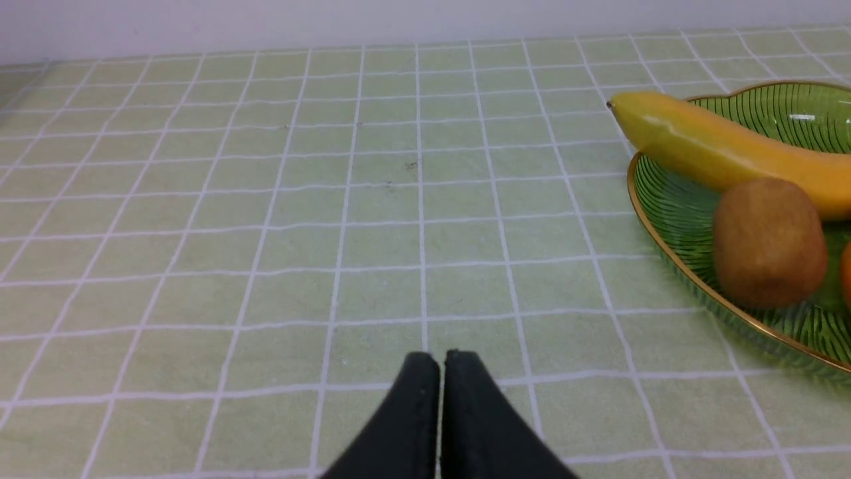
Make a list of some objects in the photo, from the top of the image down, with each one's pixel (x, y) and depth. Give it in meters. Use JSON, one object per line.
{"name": "yellow banana", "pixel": [705, 147], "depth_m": 0.322}
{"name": "brown round fruit", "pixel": [770, 251], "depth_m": 0.278}
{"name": "green bowl", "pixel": [813, 336], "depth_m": 0.290}

